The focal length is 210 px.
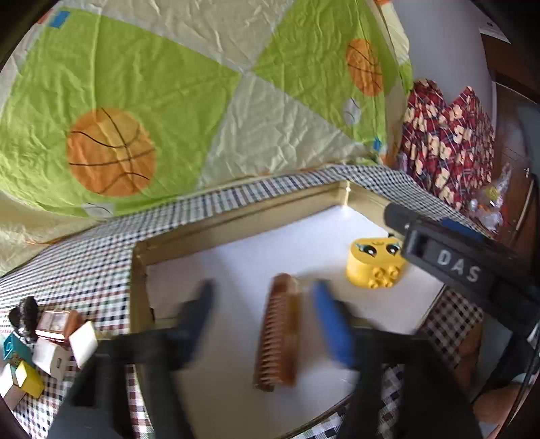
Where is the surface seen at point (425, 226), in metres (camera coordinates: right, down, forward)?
(0.077, -0.002, 0.076)

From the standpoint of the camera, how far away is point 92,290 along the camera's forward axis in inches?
7.40

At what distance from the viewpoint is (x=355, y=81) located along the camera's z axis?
344 millimetres

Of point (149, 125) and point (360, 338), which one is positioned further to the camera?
point (149, 125)

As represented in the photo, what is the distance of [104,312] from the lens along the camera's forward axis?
0.539 ft

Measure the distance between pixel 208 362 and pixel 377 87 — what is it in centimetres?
60.9

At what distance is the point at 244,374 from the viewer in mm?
124

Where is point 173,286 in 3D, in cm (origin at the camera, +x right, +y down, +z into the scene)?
(-9.0, 5.6, 18.9)

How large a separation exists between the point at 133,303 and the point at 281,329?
0.363ft

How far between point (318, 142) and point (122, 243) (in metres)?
0.411

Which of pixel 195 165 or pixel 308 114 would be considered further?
pixel 308 114

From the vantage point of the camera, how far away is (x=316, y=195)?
0.268m

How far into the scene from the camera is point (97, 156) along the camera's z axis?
22.8 centimetres

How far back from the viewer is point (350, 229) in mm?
251

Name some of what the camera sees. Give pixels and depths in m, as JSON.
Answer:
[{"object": "brown comb", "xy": [278, 333], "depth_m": 0.124}]

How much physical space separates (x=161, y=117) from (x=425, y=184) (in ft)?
2.298

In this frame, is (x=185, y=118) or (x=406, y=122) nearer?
(x=185, y=118)

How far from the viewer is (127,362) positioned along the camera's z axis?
5.9cm
